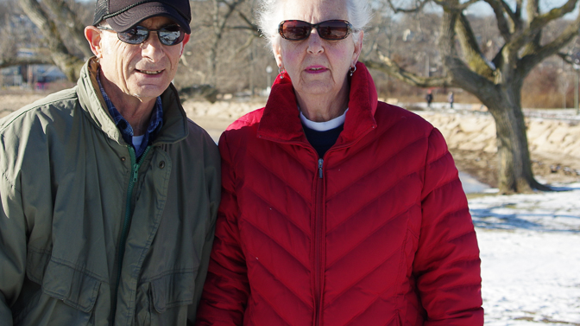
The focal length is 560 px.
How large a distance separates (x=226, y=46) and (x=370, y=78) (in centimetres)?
1775

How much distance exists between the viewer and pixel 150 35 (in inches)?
73.1

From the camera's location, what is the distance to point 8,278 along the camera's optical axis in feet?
5.41

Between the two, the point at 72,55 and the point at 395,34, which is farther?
the point at 395,34

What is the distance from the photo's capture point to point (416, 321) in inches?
74.3

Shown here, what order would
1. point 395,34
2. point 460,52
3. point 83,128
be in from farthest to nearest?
1. point 395,34
2. point 460,52
3. point 83,128

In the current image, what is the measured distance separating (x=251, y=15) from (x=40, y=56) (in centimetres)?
510

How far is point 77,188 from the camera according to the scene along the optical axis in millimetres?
1743

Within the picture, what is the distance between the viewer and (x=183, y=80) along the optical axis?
21.8 metres

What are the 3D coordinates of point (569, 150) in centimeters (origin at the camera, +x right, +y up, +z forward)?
(1019, 42, 1952)

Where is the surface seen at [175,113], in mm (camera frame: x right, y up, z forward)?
(-399, 175, 1987)

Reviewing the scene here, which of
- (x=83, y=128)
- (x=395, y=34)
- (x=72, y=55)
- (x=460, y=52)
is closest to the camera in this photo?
(x=83, y=128)

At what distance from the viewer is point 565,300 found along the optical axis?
4801 millimetres

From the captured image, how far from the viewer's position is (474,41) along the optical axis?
11803mm

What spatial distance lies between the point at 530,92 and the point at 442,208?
133ft

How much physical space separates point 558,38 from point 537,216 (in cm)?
443

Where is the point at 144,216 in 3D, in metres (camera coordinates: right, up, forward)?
(-0.46, -0.17, 1.84)

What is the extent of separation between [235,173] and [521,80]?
1093 cm

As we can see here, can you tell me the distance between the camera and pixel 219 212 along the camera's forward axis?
80.5 inches

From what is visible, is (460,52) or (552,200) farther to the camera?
(460,52)

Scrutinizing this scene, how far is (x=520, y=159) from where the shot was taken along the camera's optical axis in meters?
11.6

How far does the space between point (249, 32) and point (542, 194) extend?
697cm

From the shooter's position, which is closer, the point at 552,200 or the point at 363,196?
the point at 363,196
